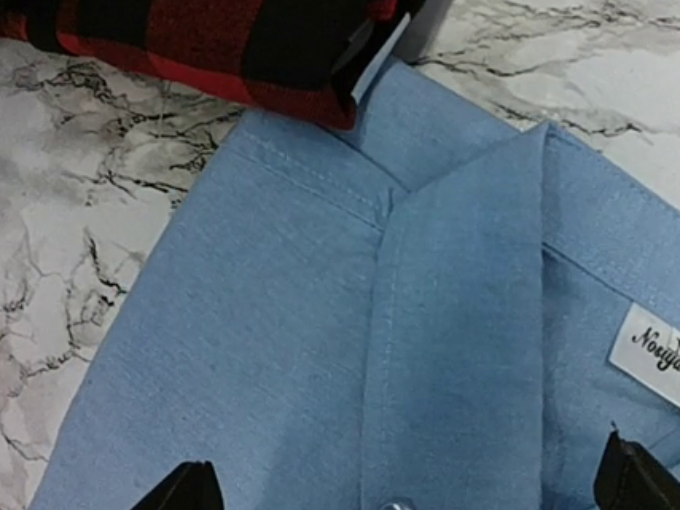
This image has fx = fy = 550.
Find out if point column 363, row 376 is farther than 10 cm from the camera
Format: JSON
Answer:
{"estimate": true}
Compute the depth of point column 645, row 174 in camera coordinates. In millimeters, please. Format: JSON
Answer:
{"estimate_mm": 160}
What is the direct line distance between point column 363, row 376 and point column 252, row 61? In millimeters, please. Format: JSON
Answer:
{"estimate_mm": 89}
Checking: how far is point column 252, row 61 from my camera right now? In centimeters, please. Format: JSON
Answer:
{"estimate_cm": 13.6}
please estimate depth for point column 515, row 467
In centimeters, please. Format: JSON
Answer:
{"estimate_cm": 12.9}
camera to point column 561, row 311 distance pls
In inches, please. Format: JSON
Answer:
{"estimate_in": 5.3}
